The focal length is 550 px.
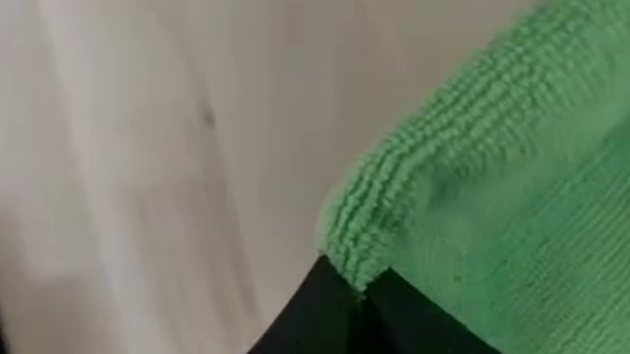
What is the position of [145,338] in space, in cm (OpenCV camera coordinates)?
(-5.3, 5.0, 16.8)

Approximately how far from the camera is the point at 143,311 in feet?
0.548

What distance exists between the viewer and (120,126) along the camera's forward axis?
0.535 ft

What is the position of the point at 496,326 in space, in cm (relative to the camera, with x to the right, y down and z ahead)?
(4.6, 3.8, 13.8)

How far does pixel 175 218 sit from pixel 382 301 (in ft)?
0.311

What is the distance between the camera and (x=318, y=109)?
14.9cm

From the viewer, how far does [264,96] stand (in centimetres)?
15.2

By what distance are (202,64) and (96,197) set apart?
0.053 metres

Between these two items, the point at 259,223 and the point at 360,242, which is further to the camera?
the point at 259,223

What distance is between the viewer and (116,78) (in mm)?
162

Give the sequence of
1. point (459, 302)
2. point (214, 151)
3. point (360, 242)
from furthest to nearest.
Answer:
1. point (214, 151)
2. point (459, 302)
3. point (360, 242)

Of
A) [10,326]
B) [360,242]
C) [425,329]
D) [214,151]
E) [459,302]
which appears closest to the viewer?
[425,329]

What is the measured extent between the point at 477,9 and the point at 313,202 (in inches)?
2.56

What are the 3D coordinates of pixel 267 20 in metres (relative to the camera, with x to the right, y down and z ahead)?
(-0.013, -0.042, 0.150)

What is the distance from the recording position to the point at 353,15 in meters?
0.144

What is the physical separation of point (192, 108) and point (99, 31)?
0.122 ft

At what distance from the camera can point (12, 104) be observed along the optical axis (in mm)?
171

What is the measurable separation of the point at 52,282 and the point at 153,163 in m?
0.054

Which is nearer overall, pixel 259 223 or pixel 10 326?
pixel 259 223

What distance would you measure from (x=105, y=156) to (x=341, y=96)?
75 mm

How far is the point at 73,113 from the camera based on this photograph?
166 mm

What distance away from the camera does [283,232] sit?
15.4 centimetres
